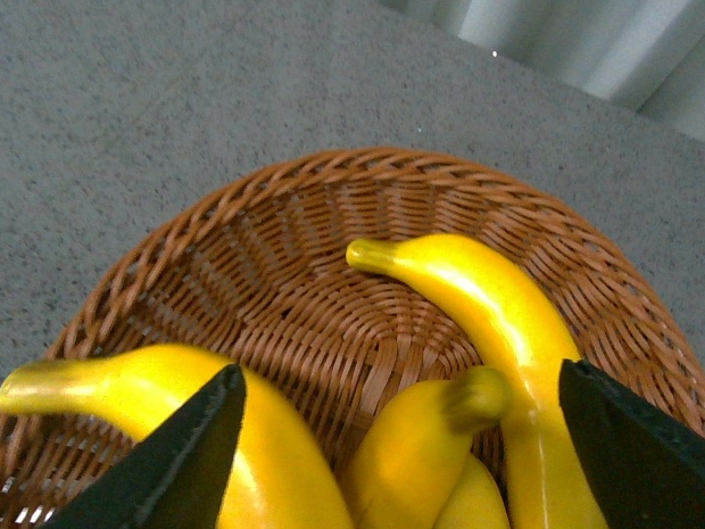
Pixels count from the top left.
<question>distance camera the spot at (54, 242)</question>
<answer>In this image, the depth of the spot at (54, 242) is roughly 24.4 cm.</answer>
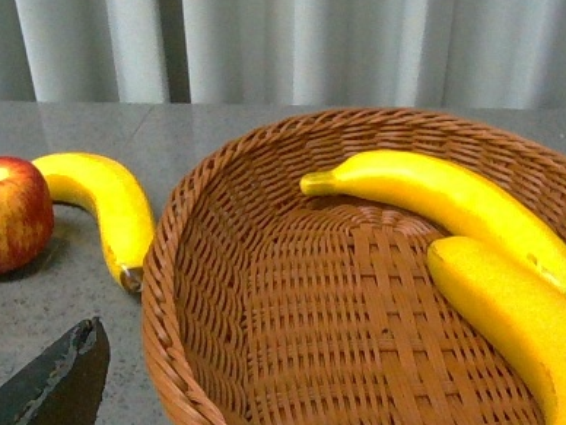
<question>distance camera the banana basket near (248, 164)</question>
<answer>In this image, the depth of the banana basket near (248, 164) is roughly 38.4 cm.</answer>
